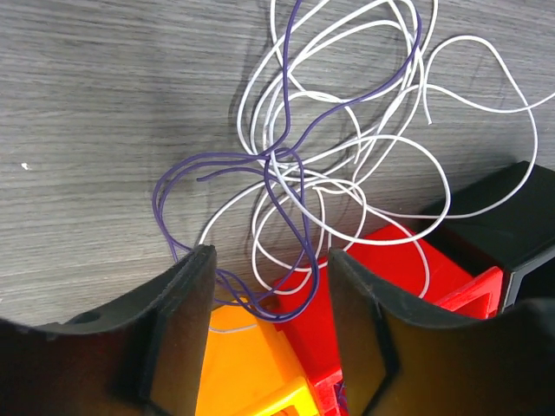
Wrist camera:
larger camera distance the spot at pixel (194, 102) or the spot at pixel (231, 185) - the spot at pixel (231, 185)
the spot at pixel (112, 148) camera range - 149 millimetres
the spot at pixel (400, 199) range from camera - 237 millimetres
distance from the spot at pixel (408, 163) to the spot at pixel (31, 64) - 204 millimetres
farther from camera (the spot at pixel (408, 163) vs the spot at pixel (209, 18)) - the spot at pixel (408, 163)
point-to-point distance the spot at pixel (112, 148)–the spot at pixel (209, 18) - 69 millimetres
